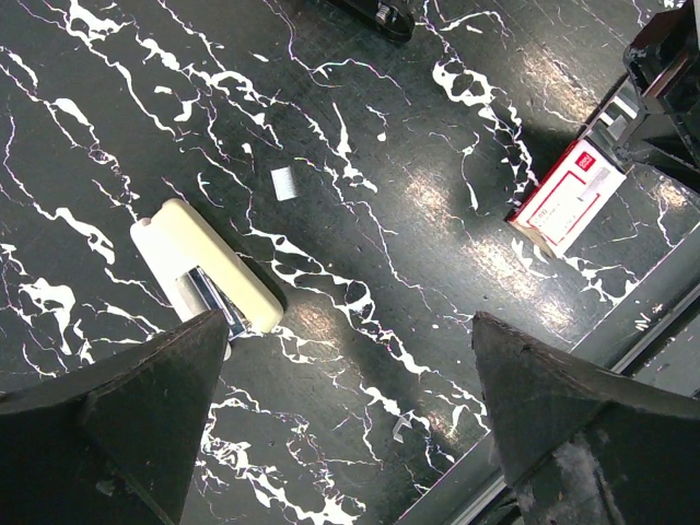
the box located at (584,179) along-axis offset from the gripper tips ... 13.8cm
end effector approach distance the cream stapler ... 9.2cm
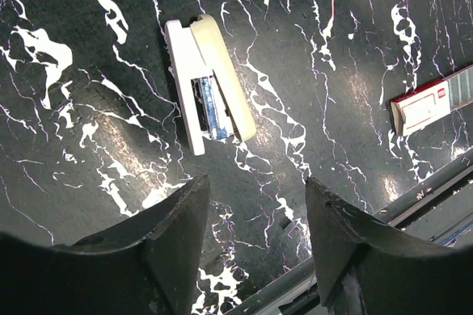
the stapler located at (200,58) along-axis offset from the gripper tips ... 11.9cm
